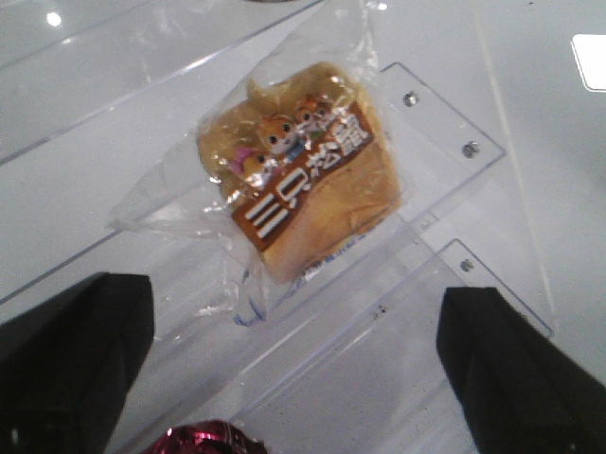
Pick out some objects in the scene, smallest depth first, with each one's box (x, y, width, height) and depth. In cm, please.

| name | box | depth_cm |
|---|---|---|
| packaged bread snack | [197, 62, 204, 221] | 17.8 |
| clear acrylic shelf | [109, 217, 442, 237] | 30.1 |
| clear acrylic shelf | [0, 9, 313, 295] | 36.0 |
| clear acrylic shelf | [380, 62, 126, 168] | 38.6 |
| clear acrylic shelf | [0, 0, 318, 165] | 42.3 |

